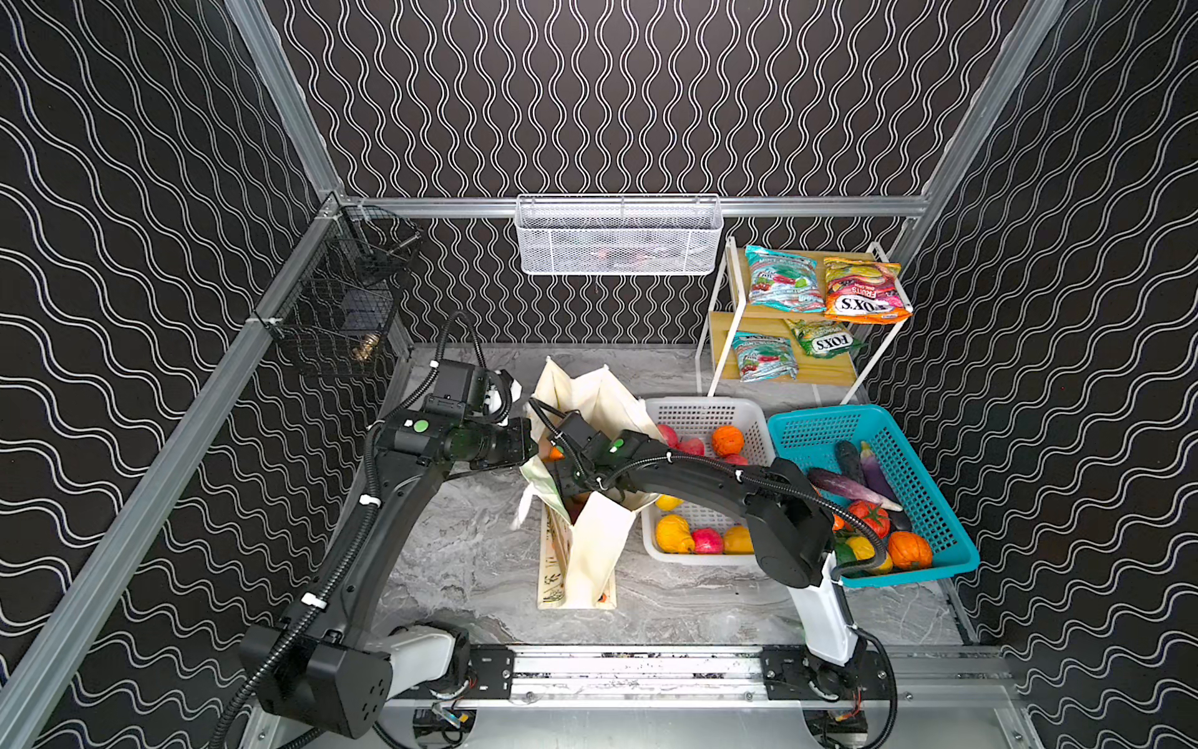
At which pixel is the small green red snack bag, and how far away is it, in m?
(759, 356), 0.933 m
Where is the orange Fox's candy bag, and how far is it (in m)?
(856, 291), 0.806 m
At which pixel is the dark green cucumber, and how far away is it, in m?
(852, 462), 0.974 m
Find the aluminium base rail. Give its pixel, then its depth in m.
(543, 676), 0.771 m
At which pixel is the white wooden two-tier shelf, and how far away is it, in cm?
(818, 316), 80.3 cm
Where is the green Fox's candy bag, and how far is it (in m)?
(822, 339), 0.978 m
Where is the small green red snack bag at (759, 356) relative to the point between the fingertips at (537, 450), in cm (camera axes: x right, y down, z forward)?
42.1, -16.7, 17.5
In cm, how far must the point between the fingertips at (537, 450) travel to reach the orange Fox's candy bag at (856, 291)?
61.0
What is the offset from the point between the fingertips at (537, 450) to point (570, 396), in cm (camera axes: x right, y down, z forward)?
4.8, -8.7, 7.9
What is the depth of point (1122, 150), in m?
0.590
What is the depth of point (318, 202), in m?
0.911
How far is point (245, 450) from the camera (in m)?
0.711
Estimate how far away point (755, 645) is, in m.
0.795
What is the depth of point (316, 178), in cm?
88.3
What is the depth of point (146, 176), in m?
0.548
